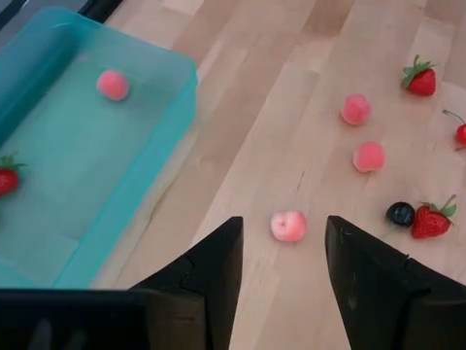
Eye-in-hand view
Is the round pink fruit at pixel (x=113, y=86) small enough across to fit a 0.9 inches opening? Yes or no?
No.

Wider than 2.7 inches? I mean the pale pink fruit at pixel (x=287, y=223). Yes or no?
No.

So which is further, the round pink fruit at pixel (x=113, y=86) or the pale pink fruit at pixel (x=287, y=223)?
The round pink fruit.

